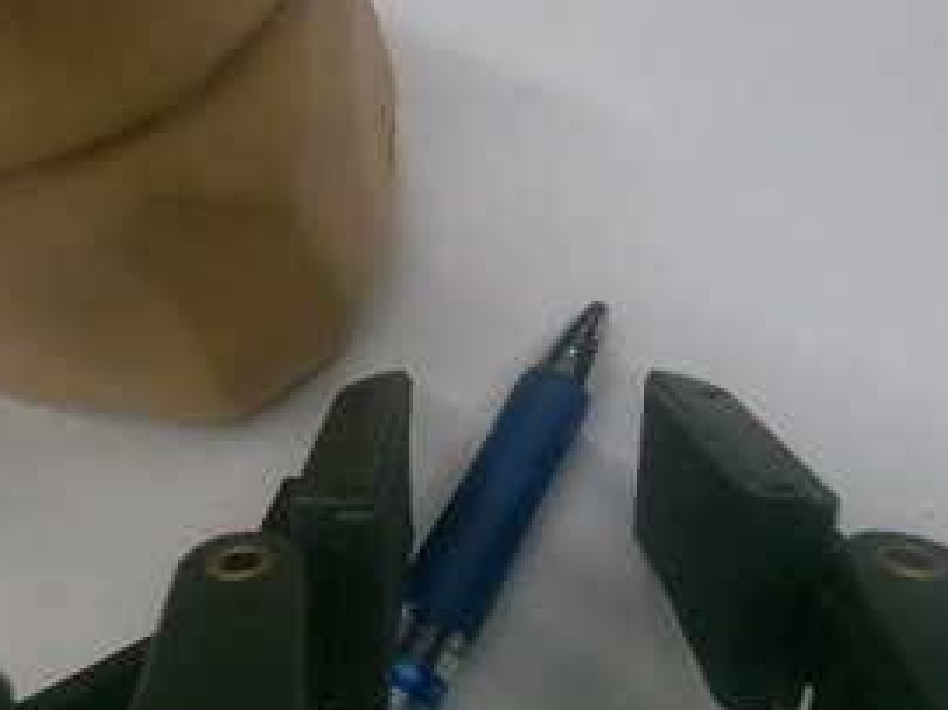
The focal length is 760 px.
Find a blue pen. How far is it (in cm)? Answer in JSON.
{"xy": [463, 564], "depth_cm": 9.8}
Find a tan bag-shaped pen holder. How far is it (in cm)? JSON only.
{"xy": [71, 148], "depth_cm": 6.3}
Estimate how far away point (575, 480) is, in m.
0.111
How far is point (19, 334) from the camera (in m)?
0.086
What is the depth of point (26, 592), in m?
0.104
